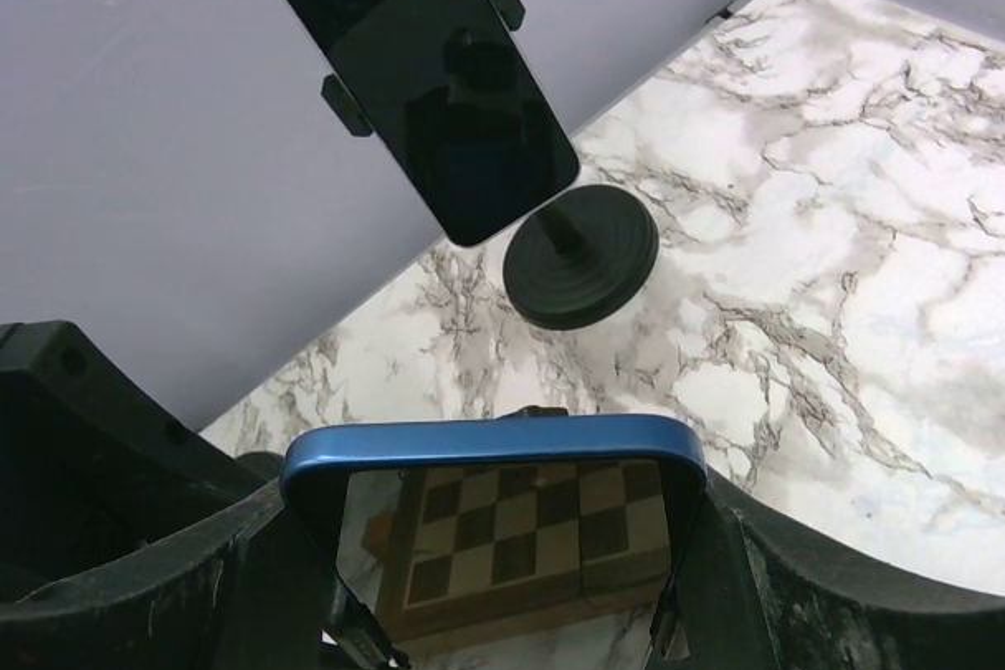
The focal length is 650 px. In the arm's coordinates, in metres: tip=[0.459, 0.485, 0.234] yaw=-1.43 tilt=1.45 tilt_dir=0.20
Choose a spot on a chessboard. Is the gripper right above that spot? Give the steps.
Chessboard: pixel (498, 553)
Going straight down, the gripper lands at: (717, 631)
Error right in the picture ≈ 0.006 m, ignoring height (the point only appears left of the landing spot because of the viewpoint)
Error up in the picture ≈ -0.025 m, ignoring height (the point only appears above the landing spot because of the viewpoint)
Picture right, in the arm's axes = (cos(yaw), sin(yaw)) = (cos(-1.43), sin(-1.43)) = (0.140, -0.990)
Picture up, in the arm's axes = (-sin(yaw), cos(yaw)) = (0.990, 0.140)
Move = error right · picture right + error up · picture up = 0.006 · (0.140, -0.990) + (-0.025) · (0.990, 0.140) = (-0.024, -0.009) m
Target = tip + move = (0.459, 0.485) + (-0.024, -0.009) = (0.435, 0.476) m
Distance to move = √((-0.024)² + (-0.009)²) = 0.026 m
Lined up (within 0.02 m)? 0.026 ≥ 0.02, so no
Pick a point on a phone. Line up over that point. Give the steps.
Phone: pixel (423, 53)
Going straight down, the gripper lands at: (717, 631)
Error right in the picture ≈ -0.039 m
Error up in the picture ≈ 0.193 m
Picture right, in the arm's axes = (cos(yaw), sin(yaw)) = (cos(-1.43), sin(-1.43)) = (0.140, -0.990)
Picture up, in the arm's axes = (-sin(yaw), cos(yaw)) = (0.990, 0.140)
Move = error right · picture right + error up · picture up = -0.039 · (0.140, -0.990) + 0.193 · (0.990, 0.140) = (0.186, 0.066) m
Target = tip + move = (0.459, 0.485) + (0.186, 0.066) = (0.645, 0.551) m
Distance to move = √(0.186² + 0.066²) = 0.197 m
Lined up before moving (within 0.02 m)? 0.197 ≥ 0.02, so no
